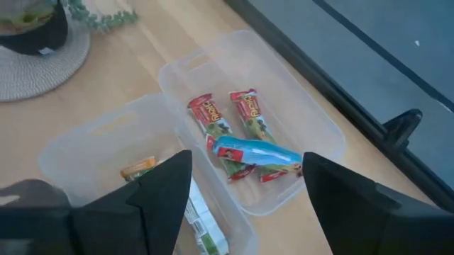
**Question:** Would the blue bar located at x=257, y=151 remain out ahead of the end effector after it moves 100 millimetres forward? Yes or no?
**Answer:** yes

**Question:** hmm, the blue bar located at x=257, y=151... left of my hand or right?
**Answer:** right

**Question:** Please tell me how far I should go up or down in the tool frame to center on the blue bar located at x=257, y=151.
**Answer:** 69 millimetres down

